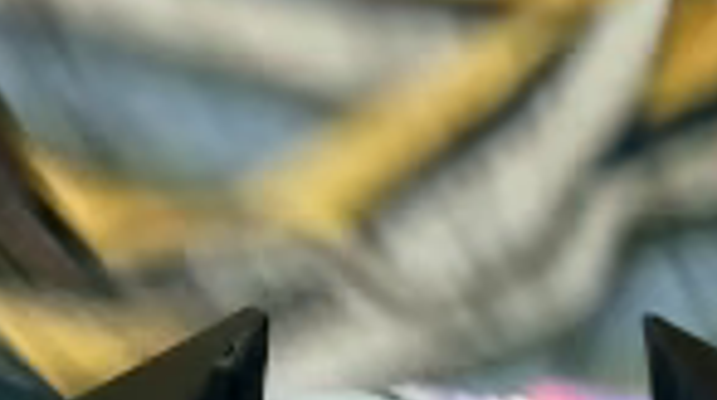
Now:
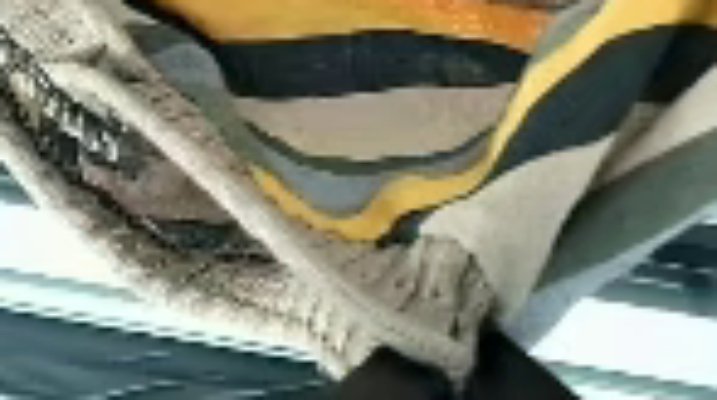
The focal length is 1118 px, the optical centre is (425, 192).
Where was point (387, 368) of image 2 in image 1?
on the gripper
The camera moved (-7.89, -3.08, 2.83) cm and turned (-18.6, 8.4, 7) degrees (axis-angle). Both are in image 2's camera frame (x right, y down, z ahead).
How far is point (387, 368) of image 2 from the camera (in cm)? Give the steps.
Same point in image 1: it moves with the camera, so can't triangulate
Depth ≈ 13.5 cm
